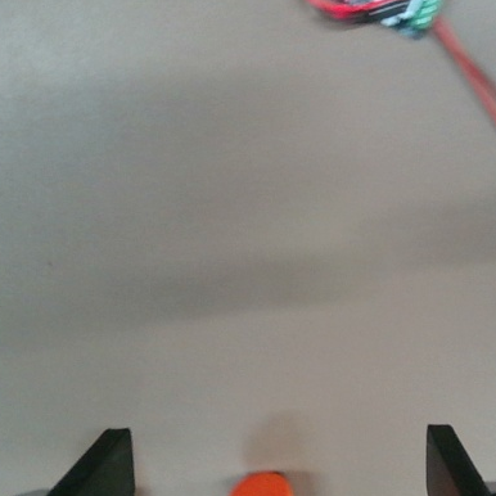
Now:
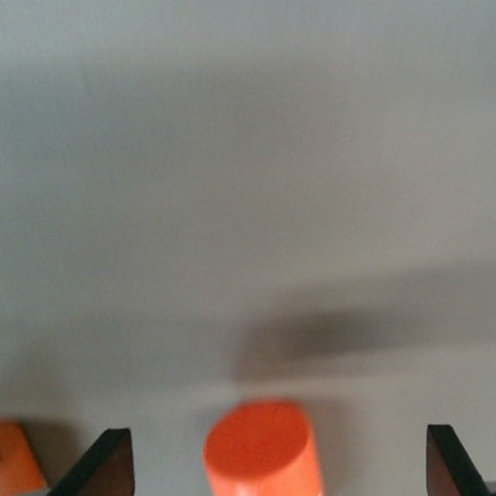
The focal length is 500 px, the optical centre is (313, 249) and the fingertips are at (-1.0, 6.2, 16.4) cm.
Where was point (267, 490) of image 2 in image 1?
out of view
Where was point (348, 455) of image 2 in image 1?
out of view
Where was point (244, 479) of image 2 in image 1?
out of view
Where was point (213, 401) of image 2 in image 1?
[231, 472]
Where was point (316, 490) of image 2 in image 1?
out of view
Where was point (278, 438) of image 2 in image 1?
[271, 495]
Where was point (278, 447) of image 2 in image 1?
out of view
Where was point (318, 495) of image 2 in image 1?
out of view
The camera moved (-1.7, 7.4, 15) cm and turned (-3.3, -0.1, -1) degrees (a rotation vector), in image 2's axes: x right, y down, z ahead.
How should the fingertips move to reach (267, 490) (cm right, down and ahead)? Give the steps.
Match in image 1: out of view, so can't triangulate
Depth ~ 19.3 cm
Right of the camera = (x - centre x) * depth / focal length = (267 - 313) * 19.3 / 500 = -1.8 cm
Down from the camera = (y - centre y) * depth / focal length = (490 - 249) * 19.3 / 500 = 9.3 cm
Offset = (right, down, depth) - fingertips = (-1.8, 9.3, 19.3) - (-1.0, 6.2, 16.4) = (-0.8, 3.1, 2.9) cm
Between the fingers? no
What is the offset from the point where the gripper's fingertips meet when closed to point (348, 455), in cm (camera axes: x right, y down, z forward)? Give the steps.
Match in image 1: out of view, so can't triangulate
Depth ~ 23.9 cm
Right of the camera = (x - centre x) * depth / focal length = (348 - 313) * 23.9 / 500 = 1.7 cm
Down from the camera = (y - centre y) * depth / focal length = (455 - 249) * 23.9 / 500 = 9.8 cm
Offset = (right, down, depth) - fingertips = (1.7, 9.8, 23.9) - (-1.0, 6.2, 16.4) = (2.7, 3.6, 7.5) cm
Between the fingers? no
